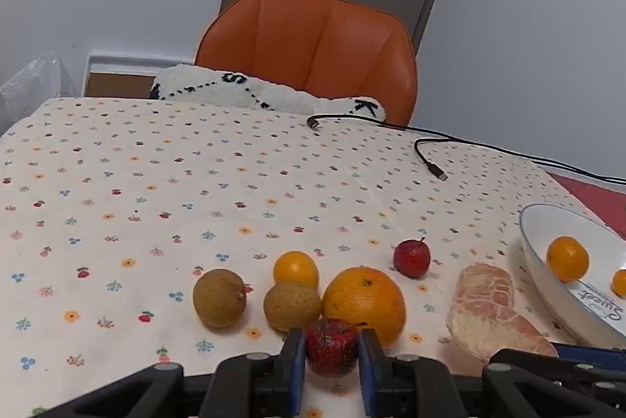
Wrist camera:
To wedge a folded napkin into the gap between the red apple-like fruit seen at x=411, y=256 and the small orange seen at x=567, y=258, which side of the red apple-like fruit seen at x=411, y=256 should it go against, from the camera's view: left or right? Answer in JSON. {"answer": "right"}
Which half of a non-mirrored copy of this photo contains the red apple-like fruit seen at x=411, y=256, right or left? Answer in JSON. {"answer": "right"}
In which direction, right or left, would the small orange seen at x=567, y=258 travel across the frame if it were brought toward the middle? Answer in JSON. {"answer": "left"}
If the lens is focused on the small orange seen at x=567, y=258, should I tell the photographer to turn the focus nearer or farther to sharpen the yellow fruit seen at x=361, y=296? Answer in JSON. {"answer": "nearer"}
